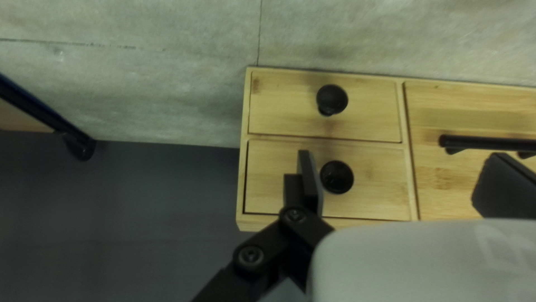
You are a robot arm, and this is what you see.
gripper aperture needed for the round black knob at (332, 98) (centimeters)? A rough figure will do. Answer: The round black knob at (332, 98) is approximately 3 cm in width.
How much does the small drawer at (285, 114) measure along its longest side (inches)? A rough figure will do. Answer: The overall length of the small drawer at (285, 114) works out to 6 in.
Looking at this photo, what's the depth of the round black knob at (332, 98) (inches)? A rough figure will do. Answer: Seen from the camera, the round black knob at (332, 98) lies at a depth of 11 in.
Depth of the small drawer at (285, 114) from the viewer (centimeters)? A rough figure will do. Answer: From the viewpoint of this photo, the small drawer at (285, 114) is 29 cm away.
